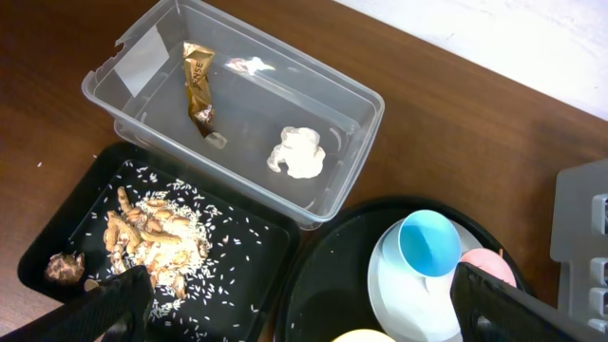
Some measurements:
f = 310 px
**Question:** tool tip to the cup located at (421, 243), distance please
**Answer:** 32.9 cm.

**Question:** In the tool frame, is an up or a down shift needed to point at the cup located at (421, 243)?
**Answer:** Down.

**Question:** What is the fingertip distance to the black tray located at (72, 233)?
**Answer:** 40.3 cm.

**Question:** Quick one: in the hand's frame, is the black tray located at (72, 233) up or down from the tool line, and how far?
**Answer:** Down 16.2 cm.

